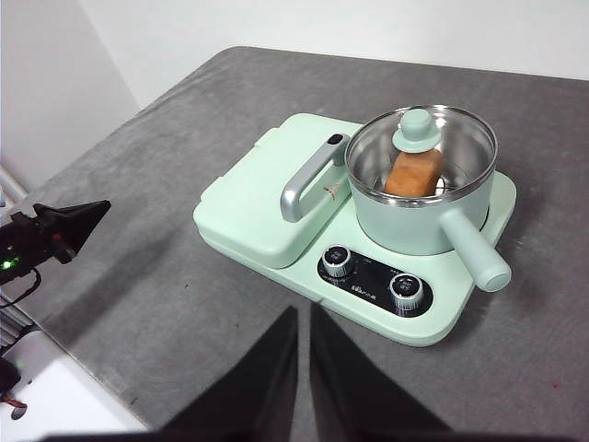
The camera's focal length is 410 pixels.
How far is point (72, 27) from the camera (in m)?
1.345
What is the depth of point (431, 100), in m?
0.755
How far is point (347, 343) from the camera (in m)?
0.098
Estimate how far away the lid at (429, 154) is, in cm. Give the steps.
True size ≈ 15.7 cm
Edge pixels: (347, 166), (496, 145)
Size in the image = √((496 − 347)² + (166 − 145)²) = 150 px
Distance from the camera = focal length × true size ÷ size in the image = 410 × 15.7 ÷ 150 = 42.9 cm
